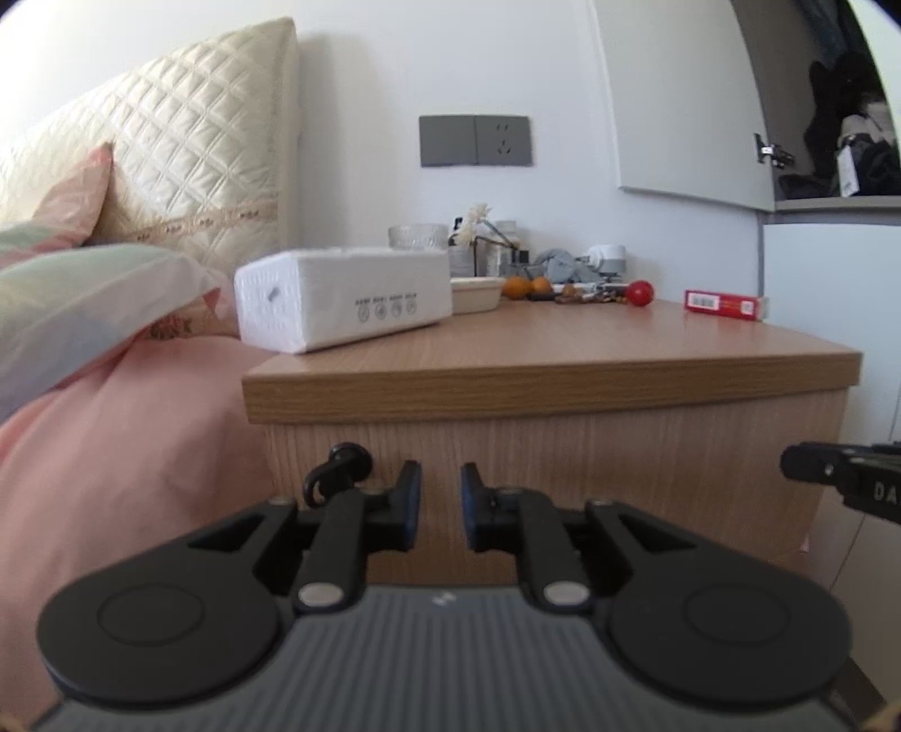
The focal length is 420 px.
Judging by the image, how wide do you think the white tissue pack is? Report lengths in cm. My estimate is 5.5cm.
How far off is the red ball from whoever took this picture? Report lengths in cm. Looks like 40.6cm.
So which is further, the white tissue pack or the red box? It would be the red box.
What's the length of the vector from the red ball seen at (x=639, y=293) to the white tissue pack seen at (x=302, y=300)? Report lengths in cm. It comes to 34.6cm.
